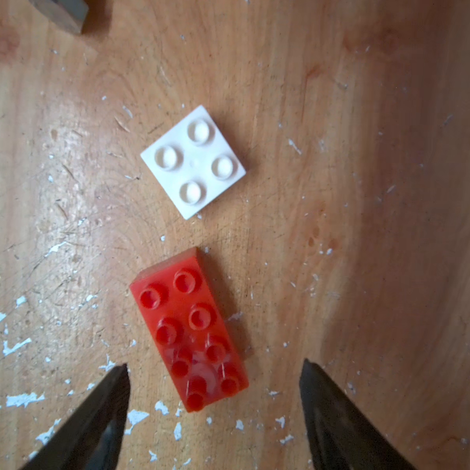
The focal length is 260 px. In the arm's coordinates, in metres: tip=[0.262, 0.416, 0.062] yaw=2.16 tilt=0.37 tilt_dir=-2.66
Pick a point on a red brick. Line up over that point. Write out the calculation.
Red brick: at (188, 329)
Where the gripper would land: (215, 347)
Gap right in the picture: about -0.011 m
Gap up in the picture: about 0.006 m
Picture right, in the arm's axes = (cos(yaw), sin(yaw)) = (cos(2.16), sin(2.16)) = (-0.556, 0.831)
Picture up, in the arm's axes = (-sin(yaw), cos(yaw)) = (-0.831, -0.556)
Move = gap right * picture right + gap up * picture up = -0.011 * (-0.556, 0.831) + 0.006 * (-0.831, -0.556) = (0.001, -0.012) m
Target = tip + move = (0.262, 0.416) + (0.001, -0.012) = (0.263, 0.404) m
Distance to move = sqrt(0.001^2 + (-0.012)^2) = 0.012 m
Lined up before the move (within 0.02 m)? 0.012 < 0.02, so yes
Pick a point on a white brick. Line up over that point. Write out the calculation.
White brick: at (192, 160)
Where the gripper would land: (215, 347)
Gap right in the picture: about -0.009 m
Gap up in the picture: about 0.075 m
Picture right, in the arm's axes = (cos(yaw), sin(yaw)) = (cos(2.16), sin(2.16)) = (-0.556, 0.831)
Picture up, in the arm's axes = (-sin(yaw), cos(yaw)) = (-0.831, -0.556)
Move = gap right * picture right + gap up * picture up = -0.009 * (-0.556, 0.831) + 0.075 * (-0.831, -0.556) = (-0.057, -0.049) m
Target = tip + move = (0.262, 0.416) + (-0.057, -0.049) = (0.205, 0.367) m
Distance to move = sqrt((-0.057)^2 + (-0.049)^2) = 0.075 m
Lined up before the move (within 0.02 m)? 0.075 >= 0.02, so no
